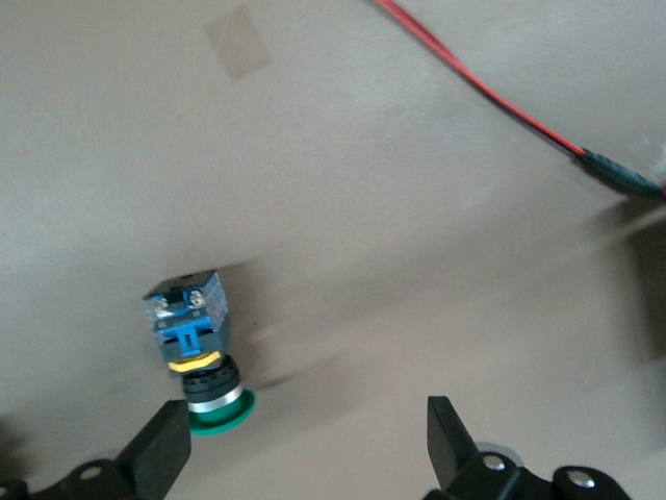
(1) Does the camera see point (257, 439) from a shorter distance than the green-capped button at (198, 348)?
A: Yes
B: No
Solution: B
(2) Depth of point (191, 169) from the viewer?
A: 124 mm
B: 208 mm
C: 44 mm
D: 74 mm
Solution: B
(3) Say how far the green-capped button at (198, 348) is from point (191, 169).
A: 91 mm
B: 137 mm
Solution: A
(4) Say the depth of point (8, 197).
A: 81 mm
B: 198 mm
C: 309 mm
D: 126 mm
Solution: B
(5) distance point (8, 197) and point (257, 439)
A: 186 mm
B: 96 mm
Solution: A
